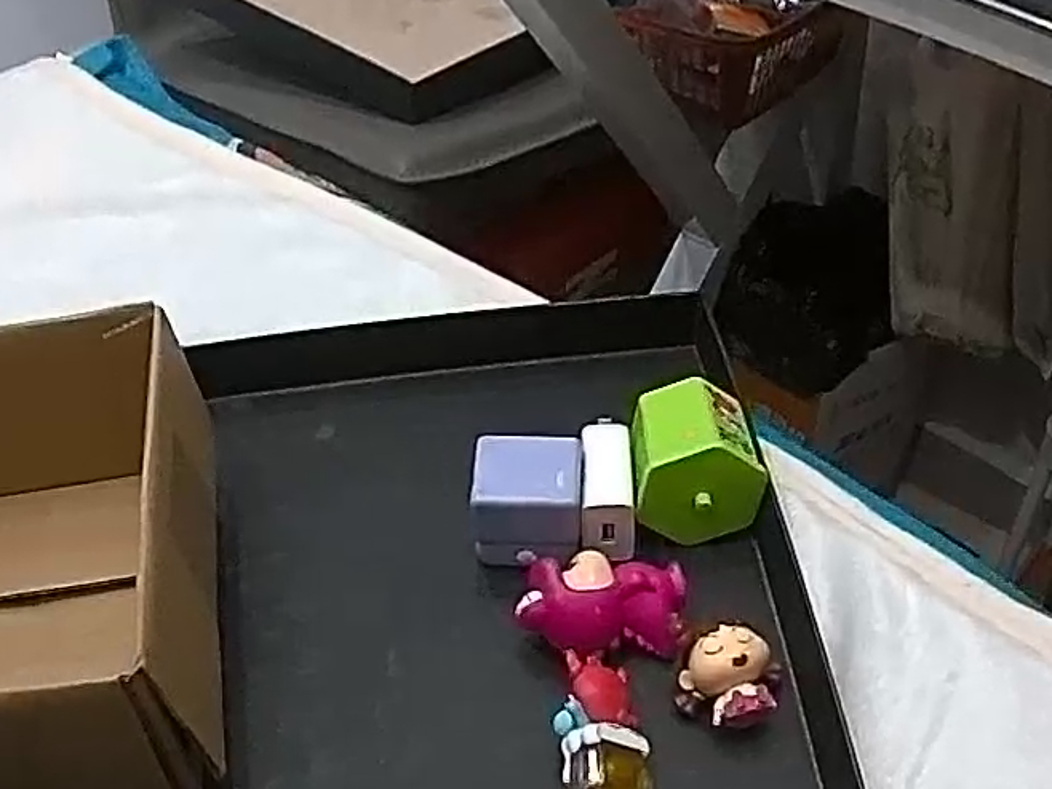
Measured from the camera, the purple cube at (522, 478) is 18.7 inches away.
The scene depth at the green box at (701, 478) is 18.5 inches.
The magenta toy at (584, 601) is at a depth of 17.5 inches.
